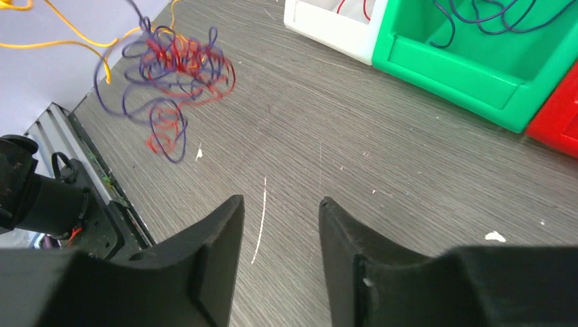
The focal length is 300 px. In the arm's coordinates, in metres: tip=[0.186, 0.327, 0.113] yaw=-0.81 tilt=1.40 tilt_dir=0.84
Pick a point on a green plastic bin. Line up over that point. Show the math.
Green plastic bin: at (496, 73)
Going straight down, the gripper lands at: (336, 246)
Error right in the picture ≈ 0.127 m
Error up in the picture ≈ 0.084 m
Picture right, in the arm's axes = (cos(yaw), sin(yaw)) = (cos(-0.81), sin(-0.81)) = (0.689, -0.724)
Picture up, in the arm's axes = (-sin(yaw), cos(yaw)) = (0.724, 0.689)
Move = error right × picture right + error up × picture up = 0.127 × (0.689, -0.724) + 0.084 × (0.724, 0.689) = (0.148, -0.034) m
New position = tip + move = (0.186, 0.327) + (0.148, -0.034) = (0.334, 0.293) m
Distance to move = √(0.148² + (-0.034)²) = 0.152 m
Lined up before moving (within 0.02 m)? 0.152 ≥ 0.02, so no
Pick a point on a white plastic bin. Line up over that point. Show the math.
White plastic bin: at (342, 30)
Going straight down, the gripper lands at: (336, 246)
Error right in the picture ≈ 0.037 m
Error up in the picture ≈ 0.176 m
Picture right, in the arm's axes = (cos(yaw), sin(yaw)) = (cos(-0.81), sin(-0.81)) = (0.689, -0.724)
Picture up, in the arm's axes = (-sin(yaw), cos(yaw)) = (0.724, 0.689)
Move = error right × picture right + error up × picture up = 0.037 × (0.689, -0.724) + 0.176 × (0.724, 0.689) = (0.153, 0.094) m
New position = tip + move = (0.186, 0.327) + (0.153, 0.094) = (0.339, 0.421) m
Distance to move = √(0.153² + 0.094²) = 0.180 m
Lined up before moving (within 0.02 m)? 0.180 ≥ 0.02, so no
